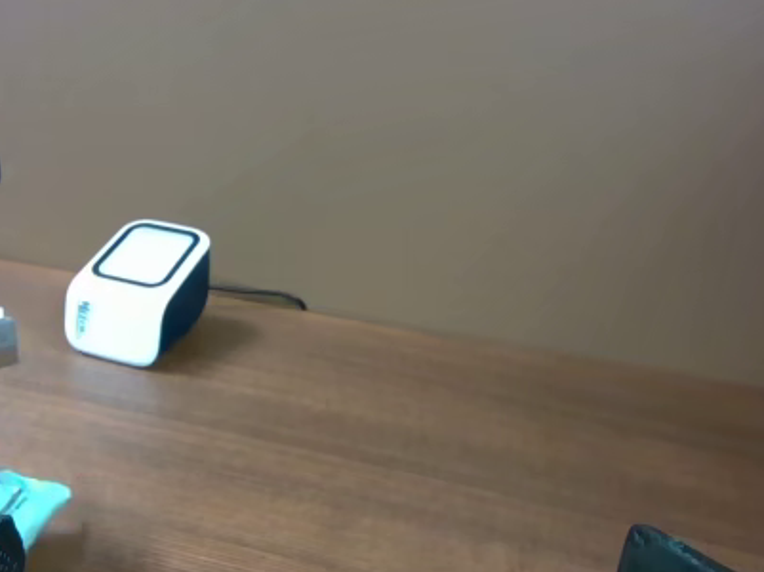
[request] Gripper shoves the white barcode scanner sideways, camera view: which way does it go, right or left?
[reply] left
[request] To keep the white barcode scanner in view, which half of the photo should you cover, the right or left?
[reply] right
